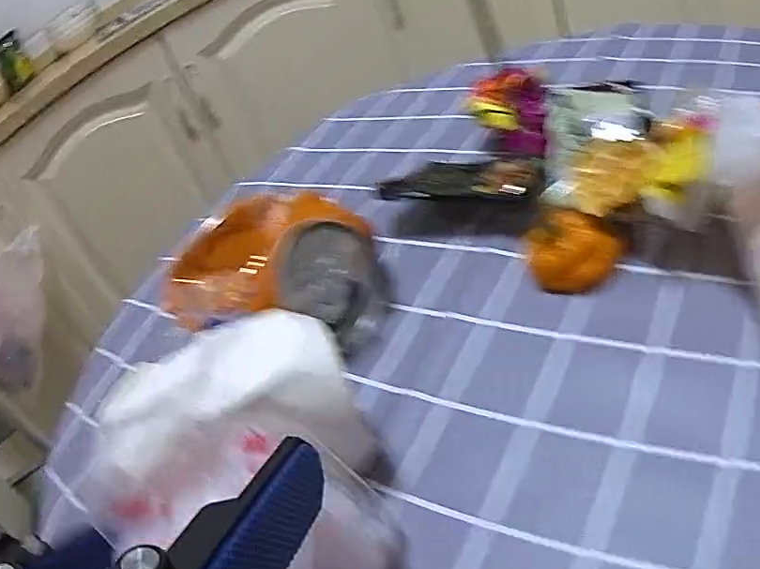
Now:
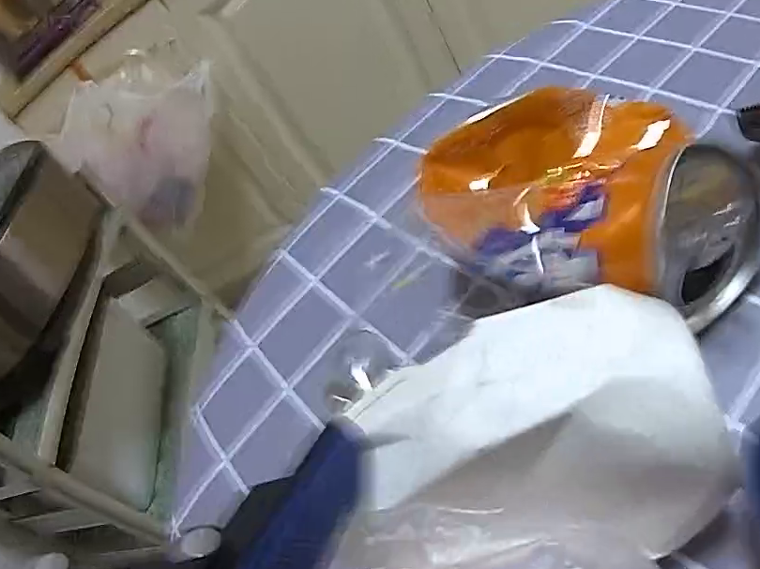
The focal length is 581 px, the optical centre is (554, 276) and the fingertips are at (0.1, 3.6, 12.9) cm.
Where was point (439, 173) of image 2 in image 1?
[180, 278]
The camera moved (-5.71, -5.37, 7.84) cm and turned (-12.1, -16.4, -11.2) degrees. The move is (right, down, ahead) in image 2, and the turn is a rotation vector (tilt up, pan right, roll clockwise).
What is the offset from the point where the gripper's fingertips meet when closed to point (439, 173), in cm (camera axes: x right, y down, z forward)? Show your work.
In image 1: (180, 278)
Lens distortion: too large to triangulate
Depth by eye ≈ 18.9 cm
Right of the camera = (x - centre x) · depth / focal length = (439 - 554) · 18.9 / 581 = -3.7 cm
Down from the camera = (y - centre y) · depth / focal length = (173 - 276) · 18.9 / 581 = -3.4 cm
Offset = (right, down, depth) - fingertips = (-3.7, -3.4, 18.9) - (0.1, 3.6, 12.9) = (-3.8, -7.0, 6.0) cm
Is that point where the fingertips would close? no
